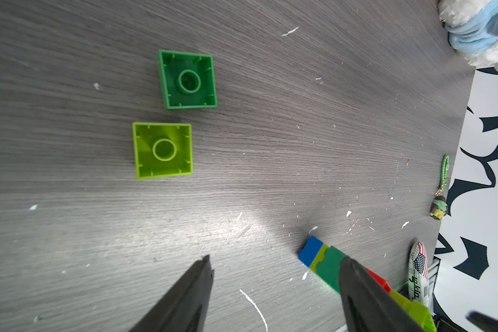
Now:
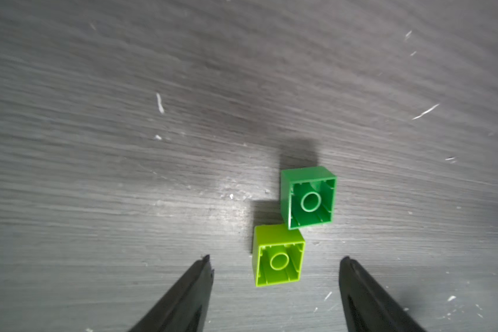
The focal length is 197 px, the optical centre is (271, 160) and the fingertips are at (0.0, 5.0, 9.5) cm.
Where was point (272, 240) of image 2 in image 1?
[151, 122]
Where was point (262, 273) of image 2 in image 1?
[143, 162]
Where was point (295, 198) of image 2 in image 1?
[170, 74]
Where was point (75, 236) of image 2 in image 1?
out of view
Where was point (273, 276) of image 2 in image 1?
[159, 167]
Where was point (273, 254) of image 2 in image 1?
[155, 141]
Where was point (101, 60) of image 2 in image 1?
out of view
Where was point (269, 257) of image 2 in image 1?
[150, 143]
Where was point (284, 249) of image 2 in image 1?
[168, 133]
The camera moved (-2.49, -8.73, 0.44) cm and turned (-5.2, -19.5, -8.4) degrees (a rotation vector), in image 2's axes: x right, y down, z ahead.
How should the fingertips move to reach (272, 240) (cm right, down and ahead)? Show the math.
Same point in image 1: (151, 122)
Lens distortion: small
With the camera's turn undone = (151, 122) rotated by (5.2, 19.5, 8.4) degrees = (235, 98)
Disparity in y = 98 − 240 = -142 px
Pixels from centre = 98 − 160 = -62 px
Depth = (focal length × move down − pixels from centre × move ahead) / disparity = (197 × (-8.73) − (-62) × 0.44) / (-142) = (-1719.81 − (-27.28)) / (-142) = -1692.53 / (-142) = 11.9 cm
Right of the camera ≈ 0.1 cm
Down from the camera ≈ 4.5 cm
Offset = (right, down, depth) − fingertips = (0.1, 4.5, 11.9) − (0.0, 5.0, 9.5) = (0.1, -0.5, 2.4) cm
Would the fingertips close on that exact spot? no
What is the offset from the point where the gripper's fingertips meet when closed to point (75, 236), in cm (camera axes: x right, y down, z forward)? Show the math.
Same point in image 1: out of view, so can't triangulate
Depth ≈ 11.7 cm
Right of the camera ≈ -11.7 cm
Down from the camera ≈ 4.2 cm
Offset = (right, down, depth) − fingertips = (-11.7, 4.2, 11.7) − (0.0, 5.0, 9.5) = (-11.7, -0.8, 2.2) cm
Would the fingertips close on that exact spot? no
